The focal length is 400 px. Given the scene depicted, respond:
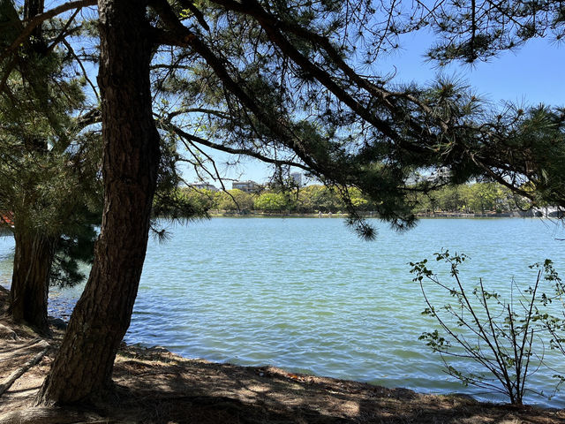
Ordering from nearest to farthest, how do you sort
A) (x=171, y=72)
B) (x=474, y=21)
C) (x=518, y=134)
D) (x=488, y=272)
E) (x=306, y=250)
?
(x=518, y=134) < (x=474, y=21) < (x=171, y=72) < (x=488, y=272) < (x=306, y=250)

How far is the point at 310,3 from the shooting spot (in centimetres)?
289

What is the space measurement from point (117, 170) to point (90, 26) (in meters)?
3.51

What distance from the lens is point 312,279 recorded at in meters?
12.2

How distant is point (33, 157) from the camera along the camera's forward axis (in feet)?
11.0

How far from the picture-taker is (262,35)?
334 cm

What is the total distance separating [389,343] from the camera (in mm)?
6234

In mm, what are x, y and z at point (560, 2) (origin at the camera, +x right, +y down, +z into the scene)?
(1602, -1210, 2293)

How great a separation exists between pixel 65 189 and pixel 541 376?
574 centimetres

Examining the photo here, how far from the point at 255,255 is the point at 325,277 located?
7.20 metres

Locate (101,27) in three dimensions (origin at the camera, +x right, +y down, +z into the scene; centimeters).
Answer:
(-96, -98, 212)

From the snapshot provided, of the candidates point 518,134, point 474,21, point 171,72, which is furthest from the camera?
point 171,72

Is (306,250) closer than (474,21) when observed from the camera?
No

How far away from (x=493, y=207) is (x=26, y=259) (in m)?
4.92

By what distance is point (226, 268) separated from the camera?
49.2 ft

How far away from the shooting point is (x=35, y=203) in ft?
11.0

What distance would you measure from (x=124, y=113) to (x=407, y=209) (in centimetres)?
242

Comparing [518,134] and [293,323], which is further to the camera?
[293,323]

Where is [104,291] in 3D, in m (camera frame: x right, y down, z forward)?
(-1.00, 0.45, 2.24)

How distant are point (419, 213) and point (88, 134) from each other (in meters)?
3.11

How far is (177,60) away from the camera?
3.43 metres

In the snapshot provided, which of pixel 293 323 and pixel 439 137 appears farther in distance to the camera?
pixel 293 323

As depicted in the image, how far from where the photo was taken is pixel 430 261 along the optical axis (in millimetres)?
15867
